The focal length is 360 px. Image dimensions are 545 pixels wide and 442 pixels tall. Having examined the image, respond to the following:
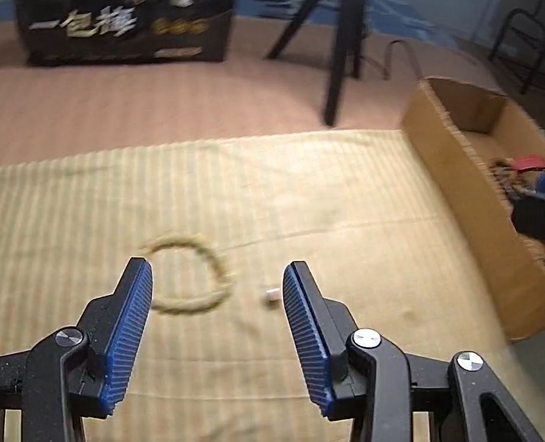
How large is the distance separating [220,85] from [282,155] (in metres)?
0.115

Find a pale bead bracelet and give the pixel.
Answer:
[190, 277]

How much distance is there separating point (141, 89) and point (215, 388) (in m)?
0.277

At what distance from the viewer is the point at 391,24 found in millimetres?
628

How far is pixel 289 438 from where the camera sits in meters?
0.172

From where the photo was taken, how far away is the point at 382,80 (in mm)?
435

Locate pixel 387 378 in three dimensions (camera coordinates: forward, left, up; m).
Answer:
(0.071, -0.026, -0.034)

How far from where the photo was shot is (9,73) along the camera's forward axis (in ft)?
0.953

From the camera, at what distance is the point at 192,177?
0.862 feet

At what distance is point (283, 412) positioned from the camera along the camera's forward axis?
0.181 metres

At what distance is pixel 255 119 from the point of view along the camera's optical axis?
32.5 centimetres

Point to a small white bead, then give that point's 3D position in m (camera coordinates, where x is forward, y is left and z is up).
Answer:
[268, 293], at (0.221, 0.002, -0.044)

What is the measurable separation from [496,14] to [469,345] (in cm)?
229.9

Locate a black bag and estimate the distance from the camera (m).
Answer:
(126, 0), 0.290 m

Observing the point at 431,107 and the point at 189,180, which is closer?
the point at 189,180

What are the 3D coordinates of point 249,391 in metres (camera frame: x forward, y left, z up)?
(0.184, 0.009, -0.094)

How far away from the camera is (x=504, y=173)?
0.343 metres

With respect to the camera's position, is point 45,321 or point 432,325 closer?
point 45,321

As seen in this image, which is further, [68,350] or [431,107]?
[431,107]

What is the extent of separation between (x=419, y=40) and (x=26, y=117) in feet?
2.087
